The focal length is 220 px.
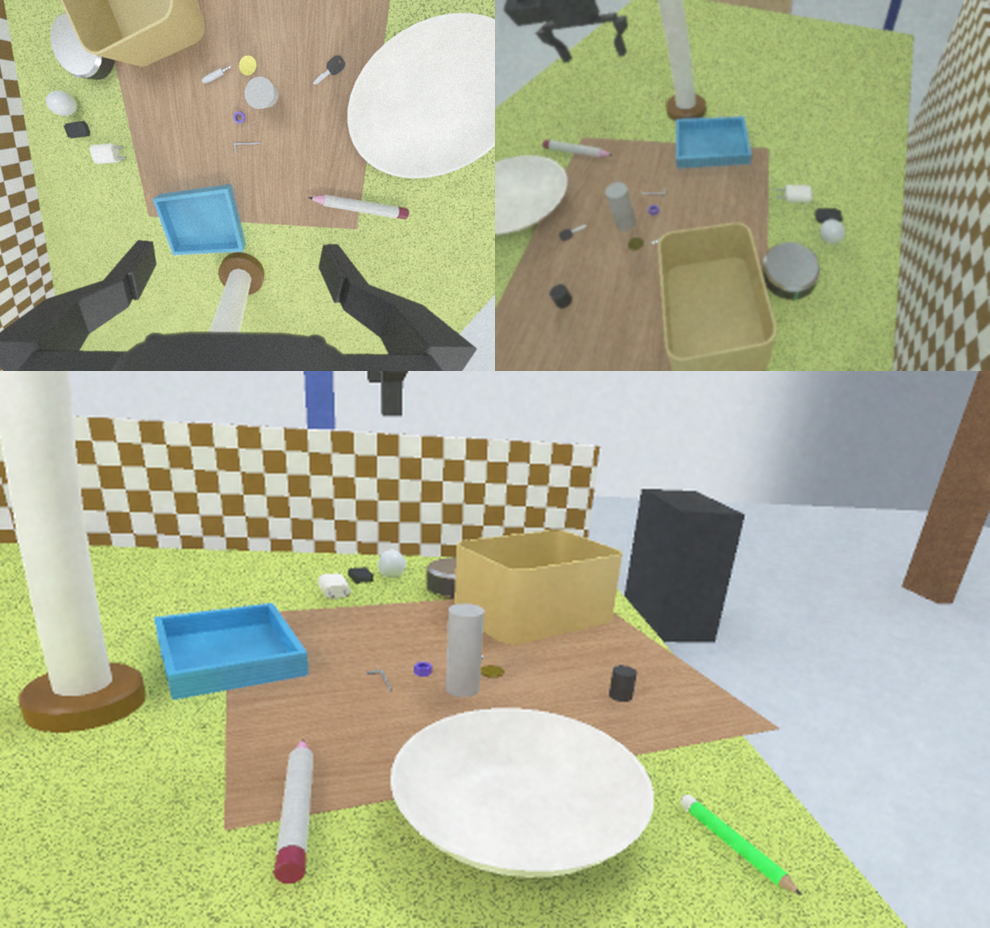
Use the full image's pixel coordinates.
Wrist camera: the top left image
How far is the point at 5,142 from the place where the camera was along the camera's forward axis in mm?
471

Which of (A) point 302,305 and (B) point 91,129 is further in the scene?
(A) point 302,305

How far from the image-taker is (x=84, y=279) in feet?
1.787

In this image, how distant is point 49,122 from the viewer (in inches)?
15.92

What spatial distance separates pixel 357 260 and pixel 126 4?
0.540m

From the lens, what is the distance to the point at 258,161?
35.5 cm

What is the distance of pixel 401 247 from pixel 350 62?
29.5 centimetres

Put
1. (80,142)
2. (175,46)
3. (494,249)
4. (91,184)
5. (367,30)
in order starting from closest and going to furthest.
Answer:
(367,30) → (175,46) → (494,249) → (80,142) → (91,184)

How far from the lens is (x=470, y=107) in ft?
0.890

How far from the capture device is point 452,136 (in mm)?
283

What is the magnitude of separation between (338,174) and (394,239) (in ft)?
0.471

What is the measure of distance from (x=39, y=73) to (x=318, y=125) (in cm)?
48.1

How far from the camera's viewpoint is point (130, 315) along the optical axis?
56.0 centimetres

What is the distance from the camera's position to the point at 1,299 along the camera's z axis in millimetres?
551

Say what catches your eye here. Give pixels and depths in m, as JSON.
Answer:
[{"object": "hex key", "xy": [245, 143], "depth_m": 0.345}, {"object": "plug", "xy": [214, 75], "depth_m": 0.313}, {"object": "bowl", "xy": [430, 97], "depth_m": 0.280}, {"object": "nut", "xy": [236, 116], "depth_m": 0.330}, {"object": "coin", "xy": [247, 65], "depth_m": 0.308}, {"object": "marker", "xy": [362, 206], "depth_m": 0.331}]

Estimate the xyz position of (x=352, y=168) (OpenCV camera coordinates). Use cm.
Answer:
(15.8, -2.6, 33.1)

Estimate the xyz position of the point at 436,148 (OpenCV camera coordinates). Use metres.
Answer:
(0.247, -0.048, 0.290)

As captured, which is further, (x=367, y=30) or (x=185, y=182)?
(x=185, y=182)
